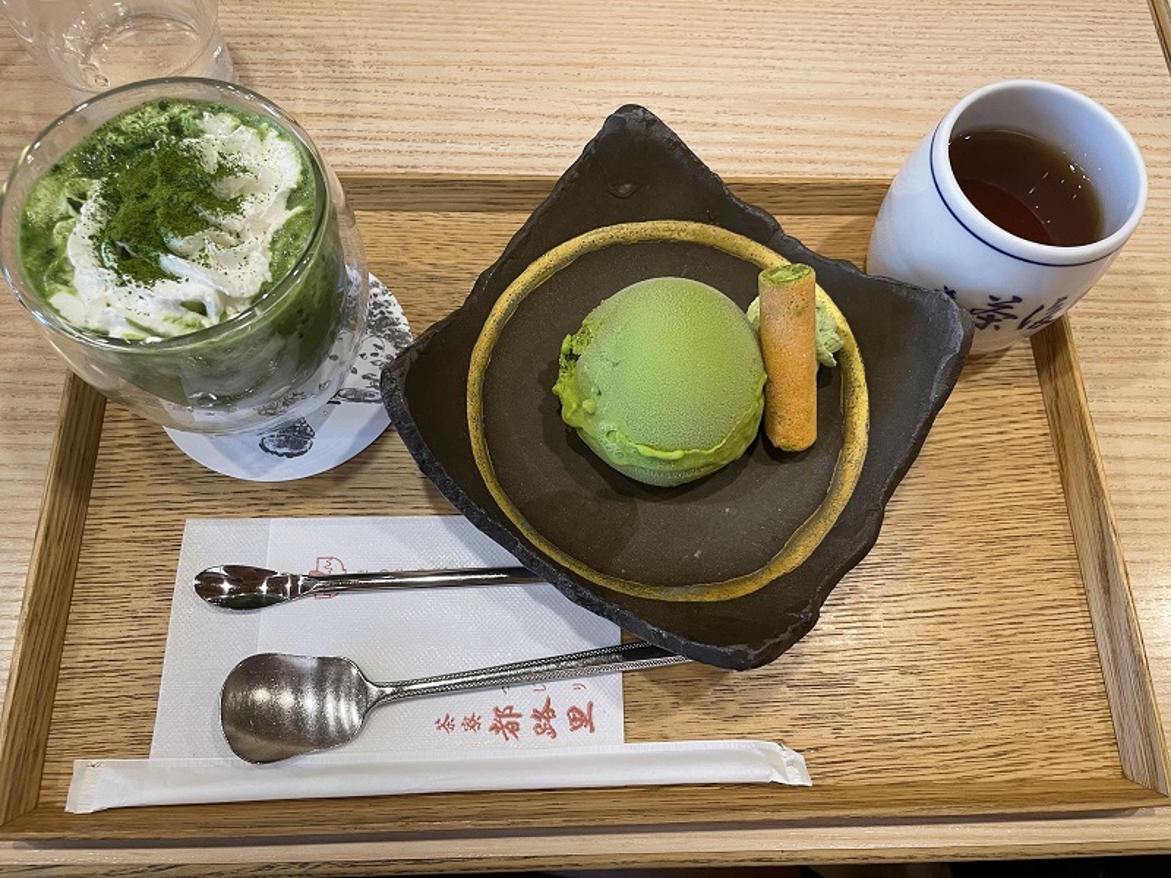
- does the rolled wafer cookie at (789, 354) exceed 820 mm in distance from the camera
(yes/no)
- No
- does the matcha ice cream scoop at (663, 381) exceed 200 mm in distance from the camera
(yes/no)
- Yes
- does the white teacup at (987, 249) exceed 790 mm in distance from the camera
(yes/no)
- No
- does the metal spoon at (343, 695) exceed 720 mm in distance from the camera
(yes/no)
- No
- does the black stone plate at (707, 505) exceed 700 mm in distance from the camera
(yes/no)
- No
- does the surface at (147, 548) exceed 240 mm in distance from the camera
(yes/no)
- Yes
